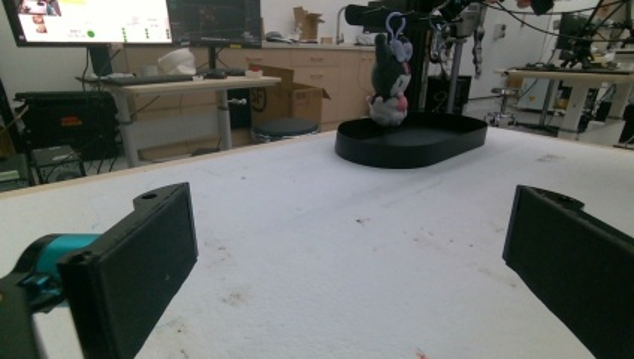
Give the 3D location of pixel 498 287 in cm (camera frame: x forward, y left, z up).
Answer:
(20.5, -11.5, -6.9)

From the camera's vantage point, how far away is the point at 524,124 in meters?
3.52

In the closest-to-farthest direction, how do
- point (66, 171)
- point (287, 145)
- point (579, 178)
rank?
point (579, 178)
point (287, 145)
point (66, 171)

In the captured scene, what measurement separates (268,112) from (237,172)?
218.8 cm

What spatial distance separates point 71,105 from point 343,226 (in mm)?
2586

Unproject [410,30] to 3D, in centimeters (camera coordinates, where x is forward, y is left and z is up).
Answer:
(50.8, -14.6, 23.4)

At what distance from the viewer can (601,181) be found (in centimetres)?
39.0

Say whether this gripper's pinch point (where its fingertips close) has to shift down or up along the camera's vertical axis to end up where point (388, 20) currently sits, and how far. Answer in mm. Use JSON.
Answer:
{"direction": "up", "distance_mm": 234}

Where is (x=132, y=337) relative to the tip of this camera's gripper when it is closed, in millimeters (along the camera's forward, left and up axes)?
(-52, 45, -23)

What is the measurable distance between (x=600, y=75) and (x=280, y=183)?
2.13 metres

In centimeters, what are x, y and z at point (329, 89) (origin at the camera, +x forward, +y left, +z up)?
(296.7, -11.3, 82.7)

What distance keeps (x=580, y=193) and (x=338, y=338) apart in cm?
34.0

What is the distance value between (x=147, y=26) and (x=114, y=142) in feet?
3.84

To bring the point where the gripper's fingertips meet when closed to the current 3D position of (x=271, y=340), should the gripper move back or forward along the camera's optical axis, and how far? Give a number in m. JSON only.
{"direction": "forward", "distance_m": 0.051}

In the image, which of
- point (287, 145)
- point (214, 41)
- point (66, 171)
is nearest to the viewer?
point (287, 145)

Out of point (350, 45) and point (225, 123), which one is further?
point (350, 45)

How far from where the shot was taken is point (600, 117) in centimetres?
276.4

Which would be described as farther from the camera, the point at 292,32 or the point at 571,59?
the point at 292,32

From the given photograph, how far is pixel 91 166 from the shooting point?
2.27 m

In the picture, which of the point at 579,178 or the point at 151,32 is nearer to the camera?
the point at 579,178

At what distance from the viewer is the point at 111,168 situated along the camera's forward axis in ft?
7.26

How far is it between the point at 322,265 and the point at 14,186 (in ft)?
4.51

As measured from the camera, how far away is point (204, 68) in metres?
2.03

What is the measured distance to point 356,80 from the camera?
10.357ft

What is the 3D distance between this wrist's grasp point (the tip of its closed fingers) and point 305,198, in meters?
0.21

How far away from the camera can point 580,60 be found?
77.80 inches

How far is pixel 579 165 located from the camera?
17.56 inches
